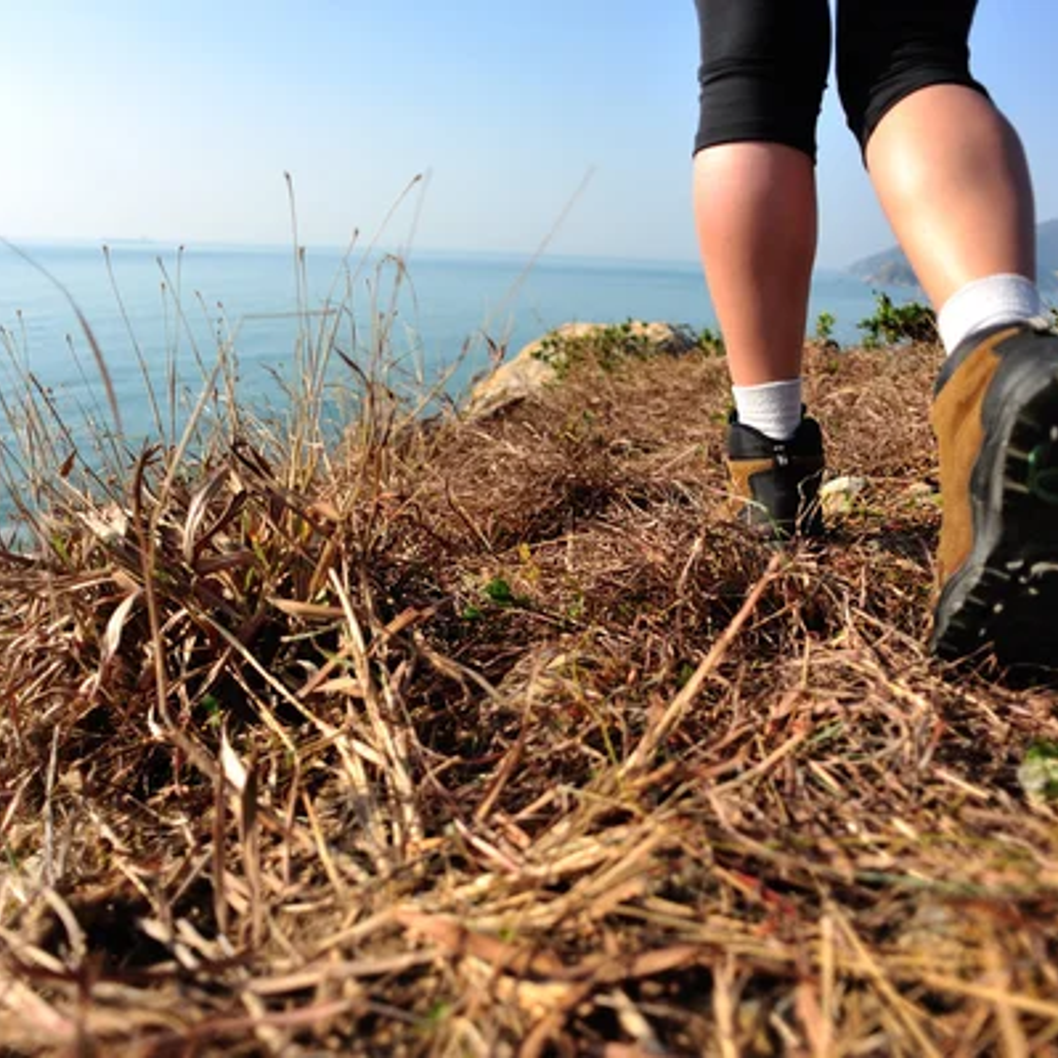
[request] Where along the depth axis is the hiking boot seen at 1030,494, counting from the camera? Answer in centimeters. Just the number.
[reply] 72.4
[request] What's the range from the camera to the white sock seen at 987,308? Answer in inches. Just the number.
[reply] 31.7
